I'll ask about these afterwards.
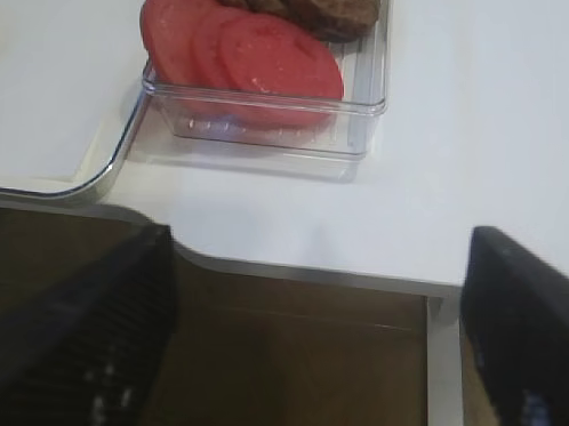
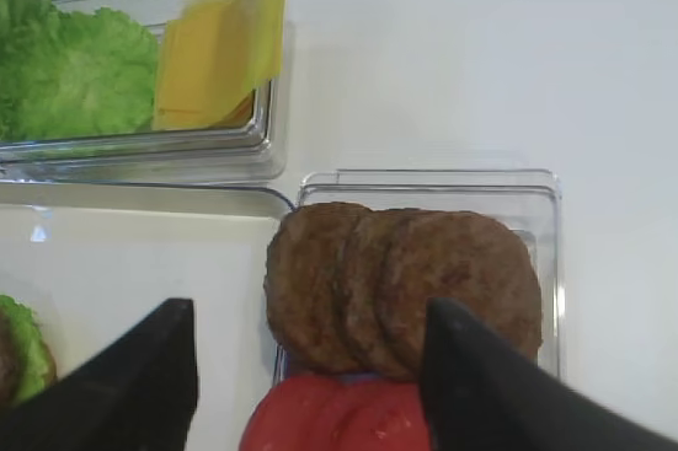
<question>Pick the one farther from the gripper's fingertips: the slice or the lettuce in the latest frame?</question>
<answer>The lettuce.</answer>
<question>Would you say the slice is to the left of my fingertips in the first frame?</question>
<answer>Yes.</answer>
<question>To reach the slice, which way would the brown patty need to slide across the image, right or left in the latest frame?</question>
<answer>Left.</answer>
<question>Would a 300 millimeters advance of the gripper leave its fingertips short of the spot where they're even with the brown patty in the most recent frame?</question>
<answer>No.</answer>
